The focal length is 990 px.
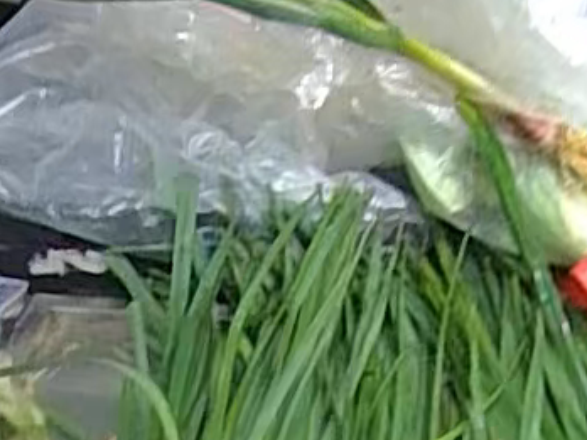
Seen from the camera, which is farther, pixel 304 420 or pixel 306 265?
pixel 306 265

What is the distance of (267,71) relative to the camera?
2.498 ft

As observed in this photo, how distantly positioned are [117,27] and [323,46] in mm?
196

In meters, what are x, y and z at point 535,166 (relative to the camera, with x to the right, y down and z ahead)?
(0.165, -0.037, 0.672)

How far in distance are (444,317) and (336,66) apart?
0.211 metres

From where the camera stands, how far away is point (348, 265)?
0.678m

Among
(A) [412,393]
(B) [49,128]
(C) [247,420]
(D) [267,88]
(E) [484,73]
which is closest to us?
(C) [247,420]

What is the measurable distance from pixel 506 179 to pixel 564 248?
0.212ft

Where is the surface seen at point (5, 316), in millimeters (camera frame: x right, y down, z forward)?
(-221, 74, 763)

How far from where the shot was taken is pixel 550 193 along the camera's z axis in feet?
2.188

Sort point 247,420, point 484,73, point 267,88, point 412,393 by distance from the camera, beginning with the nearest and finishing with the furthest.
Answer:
point 247,420
point 412,393
point 484,73
point 267,88

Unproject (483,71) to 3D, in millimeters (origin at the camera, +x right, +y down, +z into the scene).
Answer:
(133, -104, 697)

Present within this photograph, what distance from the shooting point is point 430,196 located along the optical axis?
72.4 centimetres

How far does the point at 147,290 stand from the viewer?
0.777 m

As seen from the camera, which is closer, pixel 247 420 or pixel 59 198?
pixel 247 420

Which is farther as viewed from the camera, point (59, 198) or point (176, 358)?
point (59, 198)

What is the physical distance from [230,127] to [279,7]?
0.335ft

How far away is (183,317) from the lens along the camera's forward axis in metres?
0.658

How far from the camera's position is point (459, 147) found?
0.707 metres

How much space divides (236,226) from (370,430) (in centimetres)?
21.9

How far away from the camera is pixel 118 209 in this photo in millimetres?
760

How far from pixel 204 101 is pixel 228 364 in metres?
0.253

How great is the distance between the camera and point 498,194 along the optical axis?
69.7cm
